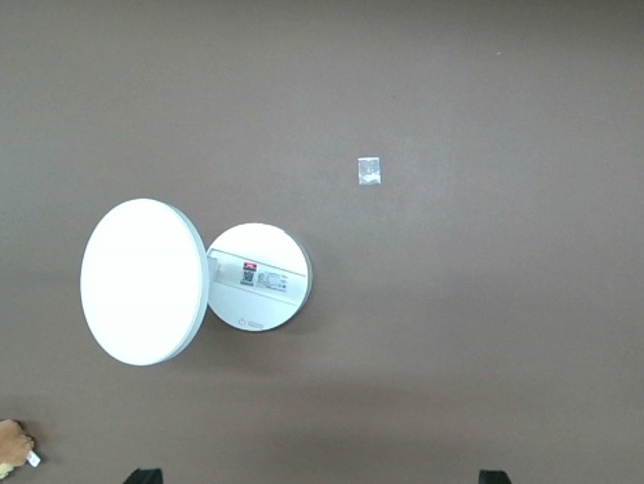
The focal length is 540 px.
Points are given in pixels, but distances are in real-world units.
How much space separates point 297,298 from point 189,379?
165mm

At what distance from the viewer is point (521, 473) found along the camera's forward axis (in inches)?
22.67

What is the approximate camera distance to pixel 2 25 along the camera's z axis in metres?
0.65

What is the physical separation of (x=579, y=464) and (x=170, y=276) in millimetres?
498

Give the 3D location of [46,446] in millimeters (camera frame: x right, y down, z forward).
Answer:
(-327, 243, 636)

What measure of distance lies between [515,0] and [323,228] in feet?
1.08

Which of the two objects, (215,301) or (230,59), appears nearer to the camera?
(215,301)

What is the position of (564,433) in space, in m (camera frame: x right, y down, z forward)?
(0.275, 0.217, 0.573)

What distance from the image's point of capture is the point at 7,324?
644 mm

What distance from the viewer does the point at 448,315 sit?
59.1 centimetres

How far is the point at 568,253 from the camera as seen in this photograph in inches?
22.80

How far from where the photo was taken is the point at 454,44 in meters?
0.60

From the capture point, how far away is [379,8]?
60.9 cm

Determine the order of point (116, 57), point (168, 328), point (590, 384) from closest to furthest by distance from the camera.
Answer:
point (168, 328) → point (590, 384) → point (116, 57)

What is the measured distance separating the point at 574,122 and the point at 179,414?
0.56 metres

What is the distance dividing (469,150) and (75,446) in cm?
57.2

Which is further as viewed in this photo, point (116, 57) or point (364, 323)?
point (116, 57)

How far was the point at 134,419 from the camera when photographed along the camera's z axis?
0.62m

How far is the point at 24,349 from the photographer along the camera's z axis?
64.1 centimetres

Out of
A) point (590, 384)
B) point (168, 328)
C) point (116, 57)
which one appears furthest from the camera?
point (116, 57)

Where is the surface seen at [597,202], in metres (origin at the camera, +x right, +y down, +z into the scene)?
(0.307, -0.045, 0.578)

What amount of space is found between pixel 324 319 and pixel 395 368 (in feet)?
0.32

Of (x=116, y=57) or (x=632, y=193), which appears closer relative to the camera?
(x=632, y=193)
